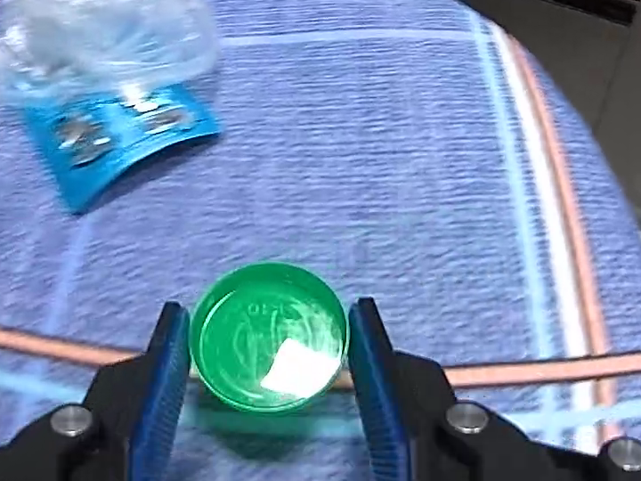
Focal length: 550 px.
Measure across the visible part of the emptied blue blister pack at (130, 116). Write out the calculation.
Actual size ~ 6.5 cm
Endpoints: (45, 161), (186, 87)
Size in pixels = sqrt((186 - 45)**2 + (161 - 87)**2) = 159 px
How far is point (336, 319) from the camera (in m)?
0.12
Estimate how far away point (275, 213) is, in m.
0.18
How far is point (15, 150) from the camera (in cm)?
22.0
